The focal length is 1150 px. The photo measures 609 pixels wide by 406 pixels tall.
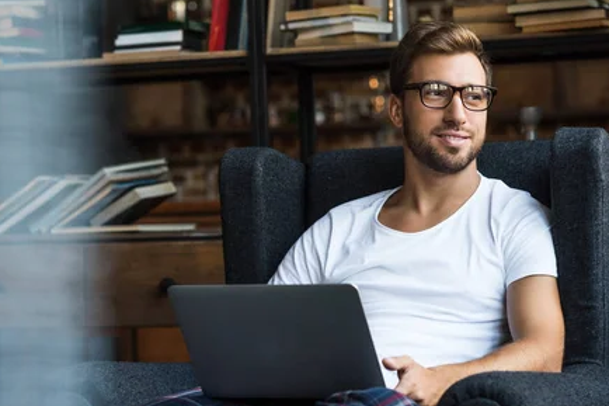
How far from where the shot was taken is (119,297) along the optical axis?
2996 mm

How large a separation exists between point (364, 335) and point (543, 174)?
2.38ft

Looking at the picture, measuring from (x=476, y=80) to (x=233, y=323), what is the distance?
0.66 m

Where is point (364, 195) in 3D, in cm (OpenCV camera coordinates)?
(12, -1, 238)

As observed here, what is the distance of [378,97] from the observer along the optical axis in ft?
19.5

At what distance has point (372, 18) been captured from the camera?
9.52 ft

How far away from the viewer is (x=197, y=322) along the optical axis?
1813 millimetres

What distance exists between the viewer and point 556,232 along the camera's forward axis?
2016mm

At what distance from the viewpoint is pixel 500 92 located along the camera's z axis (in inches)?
226

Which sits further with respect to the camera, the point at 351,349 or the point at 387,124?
the point at 387,124

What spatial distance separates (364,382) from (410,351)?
30cm

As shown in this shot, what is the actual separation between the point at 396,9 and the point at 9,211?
1.16m

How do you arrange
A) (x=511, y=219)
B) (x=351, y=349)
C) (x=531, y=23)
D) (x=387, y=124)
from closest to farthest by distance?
(x=351, y=349) → (x=511, y=219) → (x=531, y=23) → (x=387, y=124)

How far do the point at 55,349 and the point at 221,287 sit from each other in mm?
929

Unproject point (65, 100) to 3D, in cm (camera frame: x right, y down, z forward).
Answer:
(-17, -7, 83)

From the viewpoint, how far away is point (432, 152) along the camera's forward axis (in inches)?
82.3

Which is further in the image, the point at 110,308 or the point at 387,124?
the point at 387,124

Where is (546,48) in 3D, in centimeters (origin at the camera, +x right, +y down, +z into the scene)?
(58, -37, 276)

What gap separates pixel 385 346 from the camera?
1.98m

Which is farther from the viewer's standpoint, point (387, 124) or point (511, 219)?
point (387, 124)

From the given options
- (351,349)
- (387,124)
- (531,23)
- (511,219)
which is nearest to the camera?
(351,349)

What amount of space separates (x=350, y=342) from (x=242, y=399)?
328 millimetres

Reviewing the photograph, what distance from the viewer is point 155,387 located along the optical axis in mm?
2021
